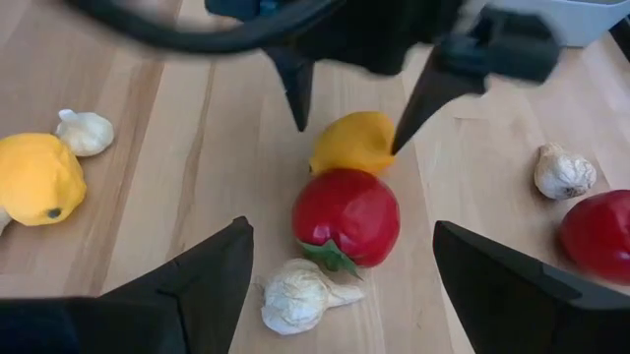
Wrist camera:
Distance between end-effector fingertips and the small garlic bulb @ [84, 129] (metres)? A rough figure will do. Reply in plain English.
From the end effector fingertips to the small garlic bulb @ [84, 129] it is 0.23 m.
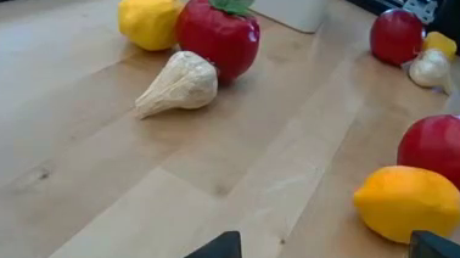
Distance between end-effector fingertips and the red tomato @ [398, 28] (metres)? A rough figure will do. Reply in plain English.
From the end effector fingertips to the red tomato @ [398, 28] it is 0.45 m.
